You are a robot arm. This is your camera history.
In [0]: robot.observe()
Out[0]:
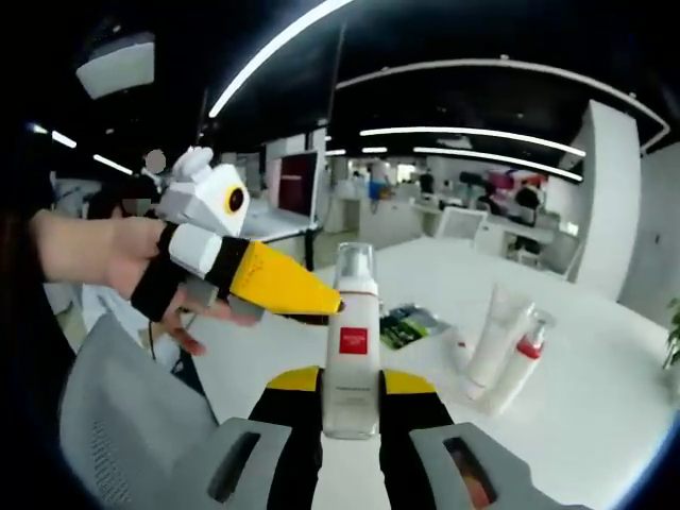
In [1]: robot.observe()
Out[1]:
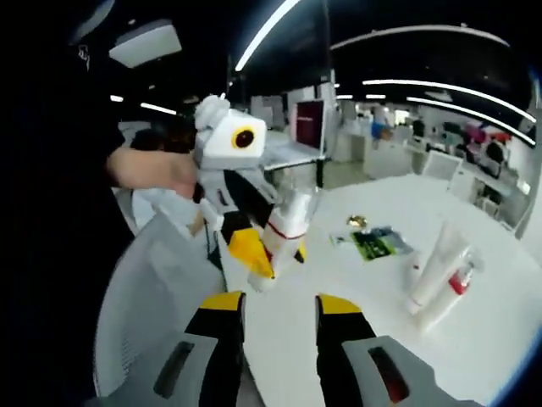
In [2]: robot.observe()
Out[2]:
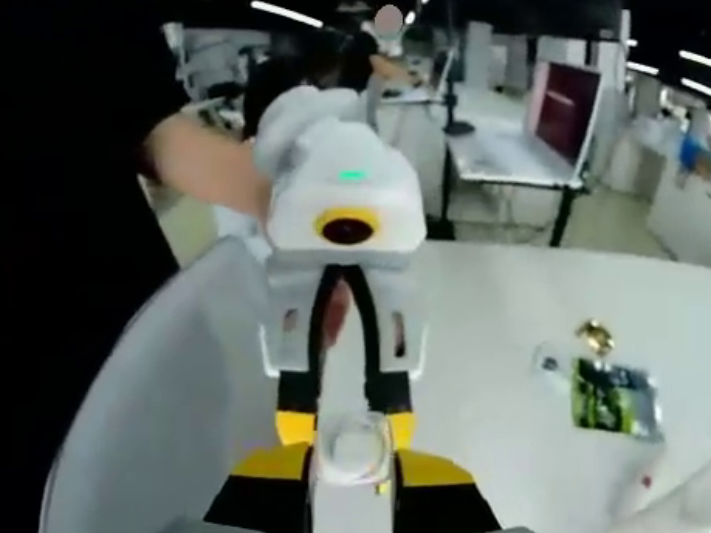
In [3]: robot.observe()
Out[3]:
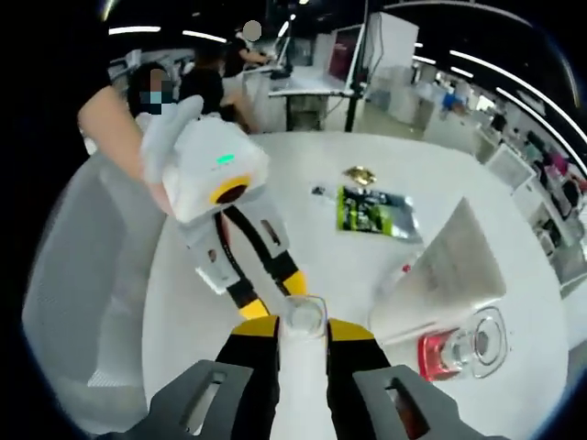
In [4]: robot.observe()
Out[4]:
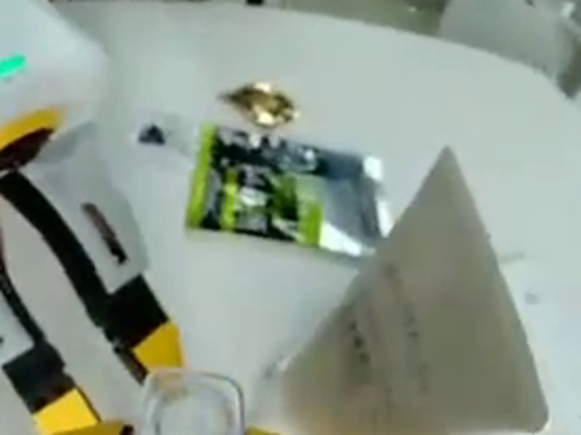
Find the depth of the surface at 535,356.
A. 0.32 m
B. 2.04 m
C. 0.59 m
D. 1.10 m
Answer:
A.
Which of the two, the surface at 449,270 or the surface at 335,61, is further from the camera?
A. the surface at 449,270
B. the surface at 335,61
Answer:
B.
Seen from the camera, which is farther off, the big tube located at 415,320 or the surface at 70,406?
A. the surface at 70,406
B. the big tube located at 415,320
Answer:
A.
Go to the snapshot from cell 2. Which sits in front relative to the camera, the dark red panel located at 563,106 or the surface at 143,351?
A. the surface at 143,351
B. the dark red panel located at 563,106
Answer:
A.
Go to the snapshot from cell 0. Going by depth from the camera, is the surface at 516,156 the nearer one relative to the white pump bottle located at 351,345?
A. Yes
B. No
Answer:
B.
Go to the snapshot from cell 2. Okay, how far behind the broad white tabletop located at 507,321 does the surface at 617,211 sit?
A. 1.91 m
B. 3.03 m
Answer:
A.
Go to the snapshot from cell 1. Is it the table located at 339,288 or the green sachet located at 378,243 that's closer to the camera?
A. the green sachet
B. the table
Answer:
B.
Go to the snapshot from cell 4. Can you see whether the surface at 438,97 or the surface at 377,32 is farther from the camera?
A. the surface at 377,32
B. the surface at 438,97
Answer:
A.
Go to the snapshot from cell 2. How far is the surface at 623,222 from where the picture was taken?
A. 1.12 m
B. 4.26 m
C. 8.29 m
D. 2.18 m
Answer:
D.
